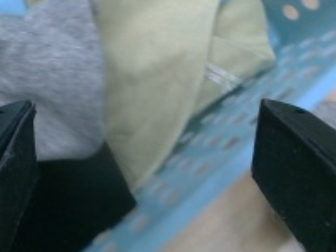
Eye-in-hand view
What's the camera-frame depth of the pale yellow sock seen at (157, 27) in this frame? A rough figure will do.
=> 0.19 metres
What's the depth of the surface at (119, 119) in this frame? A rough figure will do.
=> 0.19 metres
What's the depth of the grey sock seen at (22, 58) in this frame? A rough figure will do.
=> 0.14 metres
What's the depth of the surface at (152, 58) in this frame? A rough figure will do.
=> 0.19 metres
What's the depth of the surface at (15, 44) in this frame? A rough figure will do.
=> 0.14 metres
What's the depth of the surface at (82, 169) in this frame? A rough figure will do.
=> 0.17 metres
